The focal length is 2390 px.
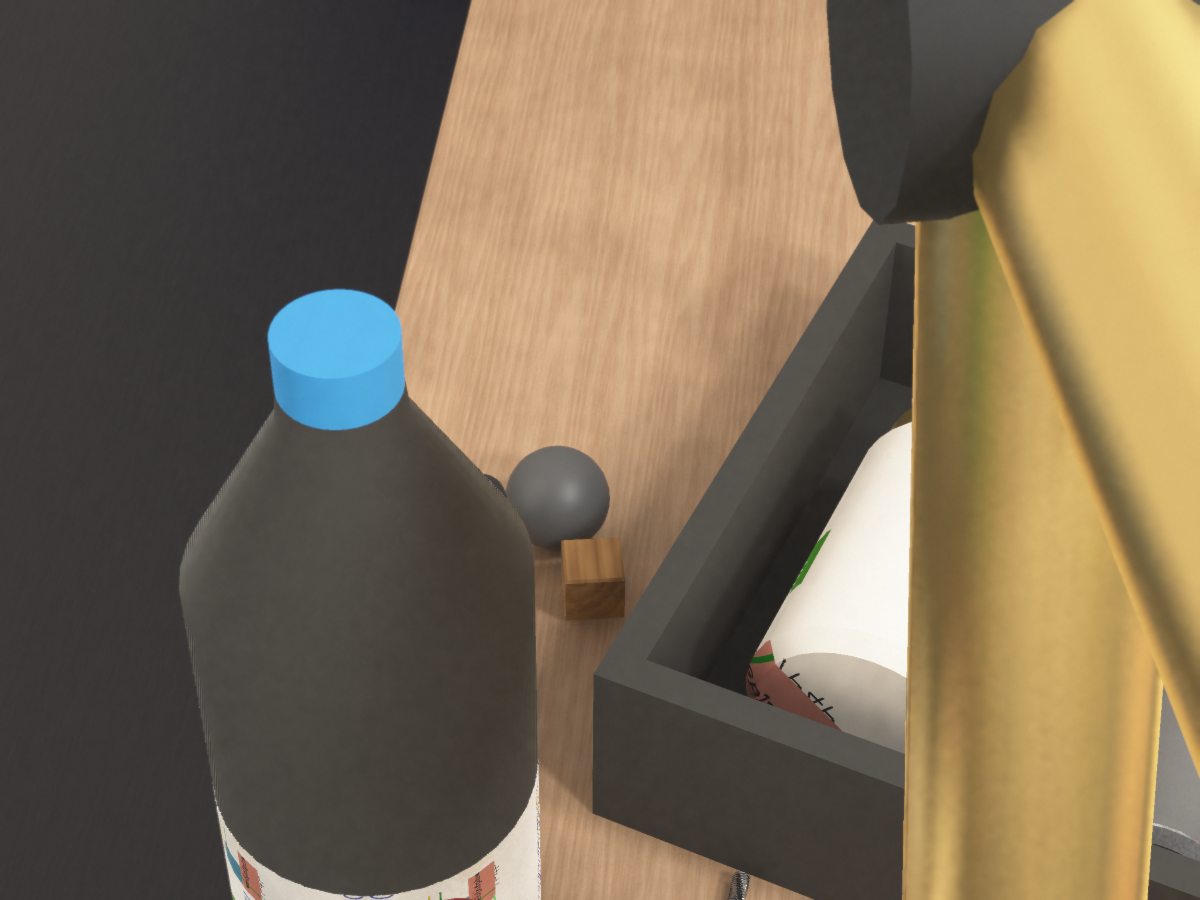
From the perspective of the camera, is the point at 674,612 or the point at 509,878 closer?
the point at 509,878

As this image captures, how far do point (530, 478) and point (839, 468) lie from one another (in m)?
0.131

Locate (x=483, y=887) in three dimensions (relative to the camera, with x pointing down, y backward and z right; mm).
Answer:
(116, -636, -31)

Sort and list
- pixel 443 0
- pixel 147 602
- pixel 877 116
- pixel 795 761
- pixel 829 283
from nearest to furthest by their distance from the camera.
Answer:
pixel 877 116, pixel 795 761, pixel 829 283, pixel 147 602, pixel 443 0

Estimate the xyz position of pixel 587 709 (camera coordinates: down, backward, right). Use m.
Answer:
(0.093, -0.861, -0.004)

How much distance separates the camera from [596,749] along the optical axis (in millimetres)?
802

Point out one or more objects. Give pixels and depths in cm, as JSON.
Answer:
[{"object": "bottle", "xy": [364, 638], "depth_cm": 55.9}]

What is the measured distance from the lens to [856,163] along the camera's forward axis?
48.2 centimetres

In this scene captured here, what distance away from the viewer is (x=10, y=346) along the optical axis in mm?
2200

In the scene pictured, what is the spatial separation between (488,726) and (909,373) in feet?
1.382

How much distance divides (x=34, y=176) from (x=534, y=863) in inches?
72.28

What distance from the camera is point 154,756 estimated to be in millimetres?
1866

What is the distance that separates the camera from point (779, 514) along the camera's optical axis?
2.924 ft

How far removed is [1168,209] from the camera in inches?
15.60

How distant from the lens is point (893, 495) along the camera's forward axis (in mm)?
816

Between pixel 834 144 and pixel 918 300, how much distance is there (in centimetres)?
61.8

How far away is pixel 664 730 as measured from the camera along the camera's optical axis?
0.778m

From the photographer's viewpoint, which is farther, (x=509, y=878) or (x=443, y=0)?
(x=443, y=0)
